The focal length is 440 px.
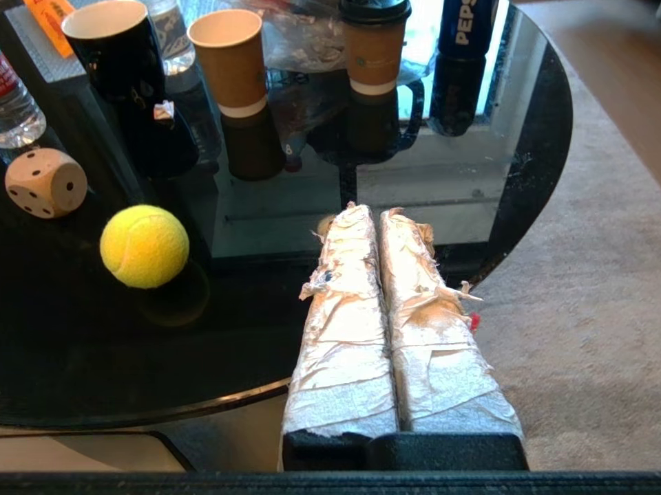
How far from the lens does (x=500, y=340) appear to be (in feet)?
2.612

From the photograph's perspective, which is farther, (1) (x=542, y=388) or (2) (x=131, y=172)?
(1) (x=542, y=388)

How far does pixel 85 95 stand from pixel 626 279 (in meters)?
0.975

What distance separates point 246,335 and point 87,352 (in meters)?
0.124

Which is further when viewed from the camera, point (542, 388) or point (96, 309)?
point (542, 388)

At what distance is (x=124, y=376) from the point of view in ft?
1.092

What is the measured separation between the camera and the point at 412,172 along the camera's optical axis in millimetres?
456

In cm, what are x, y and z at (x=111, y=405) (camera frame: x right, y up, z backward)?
(-15.7, -11.3, -31.9)

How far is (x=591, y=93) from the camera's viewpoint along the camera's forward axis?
124.2 centimetres

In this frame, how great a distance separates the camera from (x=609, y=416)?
703 millimetres

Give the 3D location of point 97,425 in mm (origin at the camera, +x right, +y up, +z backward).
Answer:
(-163, -125, -312)

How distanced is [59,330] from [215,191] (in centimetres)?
18.6

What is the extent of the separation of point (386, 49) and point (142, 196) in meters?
0.306

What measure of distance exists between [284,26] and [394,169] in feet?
0.773

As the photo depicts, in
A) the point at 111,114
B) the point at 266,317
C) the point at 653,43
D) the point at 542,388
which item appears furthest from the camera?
the point at 653,43

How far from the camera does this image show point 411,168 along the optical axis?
45.9 cm

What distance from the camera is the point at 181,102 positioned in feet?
1.832

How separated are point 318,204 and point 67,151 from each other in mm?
303

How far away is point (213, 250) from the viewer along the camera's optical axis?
407 millimetres

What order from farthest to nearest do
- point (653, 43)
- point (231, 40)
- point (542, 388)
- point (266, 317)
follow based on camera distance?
point (653, 43) > point (542, 388) > point (231, 40) > point (266, 317)

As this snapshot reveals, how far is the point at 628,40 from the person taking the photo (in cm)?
140.6

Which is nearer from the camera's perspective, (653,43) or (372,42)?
(372,42)

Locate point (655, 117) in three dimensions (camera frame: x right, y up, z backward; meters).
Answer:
(0.863, 0.347, -1.167)
